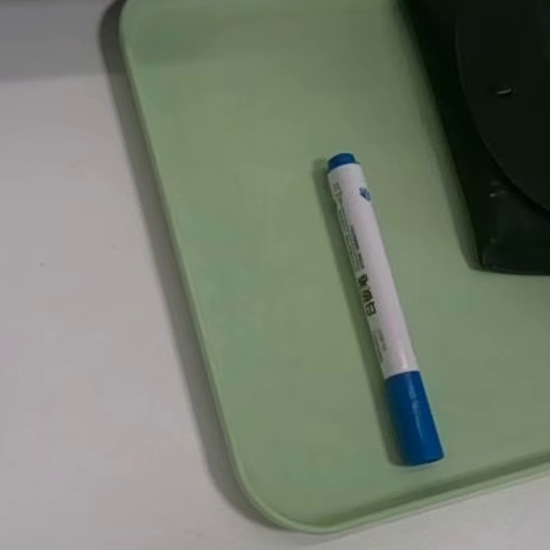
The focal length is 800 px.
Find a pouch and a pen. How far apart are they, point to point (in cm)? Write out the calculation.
Pouch: pixel (518, 118), depth ≈ 37.8 cm
Pen: pixel (377, 303), depth ≈ 34.6 cm
Offset across the image ≈ 11.5 cm
Depth offset = 37.8 − 34.6 = 3.2 cm
Distance = √(offset across the image² + depth offset²) = √(11.5² + 3.2²) = 11.9 cm
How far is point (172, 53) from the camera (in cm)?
38.3
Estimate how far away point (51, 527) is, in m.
0.297
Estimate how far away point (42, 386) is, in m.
0.315
